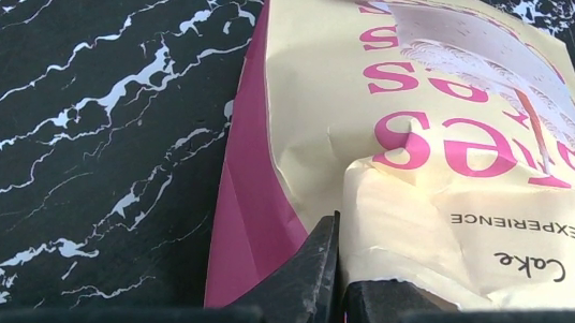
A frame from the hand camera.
Q1. Looking at this frame, how far are the fingertips from the cream paper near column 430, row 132?
A1. about 4.2 centimetres

